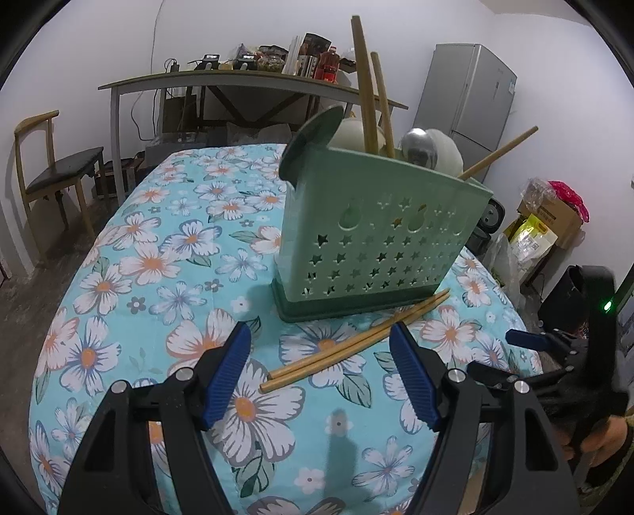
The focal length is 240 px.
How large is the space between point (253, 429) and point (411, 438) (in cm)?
10.9

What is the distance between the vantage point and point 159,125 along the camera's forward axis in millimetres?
1022

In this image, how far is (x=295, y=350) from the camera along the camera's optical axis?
173mm

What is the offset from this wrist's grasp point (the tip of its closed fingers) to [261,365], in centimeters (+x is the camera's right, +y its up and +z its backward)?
(-3.9, -3.4, -2.7)

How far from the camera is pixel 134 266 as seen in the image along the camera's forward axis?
19.0cm

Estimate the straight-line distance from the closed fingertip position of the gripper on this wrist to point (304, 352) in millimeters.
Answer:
52

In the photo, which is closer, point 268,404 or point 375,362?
point 268,404

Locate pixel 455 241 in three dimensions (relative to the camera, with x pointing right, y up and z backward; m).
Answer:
(0.132, 0.024, -0.205)

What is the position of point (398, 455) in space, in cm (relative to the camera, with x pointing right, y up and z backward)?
(5.5, -12.8, -12.2)

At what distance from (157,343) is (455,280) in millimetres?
335

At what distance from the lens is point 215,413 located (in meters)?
0.067

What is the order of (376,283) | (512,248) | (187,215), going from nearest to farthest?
(376,283) < (187,215) < (512,248)

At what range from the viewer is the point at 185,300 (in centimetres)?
18.3

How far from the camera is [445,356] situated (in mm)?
195

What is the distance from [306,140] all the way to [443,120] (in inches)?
82.99

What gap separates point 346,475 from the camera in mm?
108

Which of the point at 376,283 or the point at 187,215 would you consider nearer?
the point at 376,283

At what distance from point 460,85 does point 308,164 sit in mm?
2108

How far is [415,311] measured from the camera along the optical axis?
22.9 centimetres

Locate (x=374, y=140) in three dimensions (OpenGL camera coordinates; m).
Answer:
(0.039, 0.087, -0.150)

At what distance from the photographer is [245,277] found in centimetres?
22.0

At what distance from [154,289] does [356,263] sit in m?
0.174

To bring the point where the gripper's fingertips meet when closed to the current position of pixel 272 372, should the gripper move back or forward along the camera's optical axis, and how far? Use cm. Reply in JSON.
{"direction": "forward", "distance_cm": 2.2}

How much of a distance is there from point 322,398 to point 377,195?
0.137 metres

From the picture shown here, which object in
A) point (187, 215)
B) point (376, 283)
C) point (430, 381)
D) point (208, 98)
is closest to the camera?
point (430, 381)

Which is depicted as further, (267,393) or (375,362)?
(375,362)

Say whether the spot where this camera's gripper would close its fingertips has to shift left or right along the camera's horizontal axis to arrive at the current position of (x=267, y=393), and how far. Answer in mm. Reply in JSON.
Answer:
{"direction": "left", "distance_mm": 33}
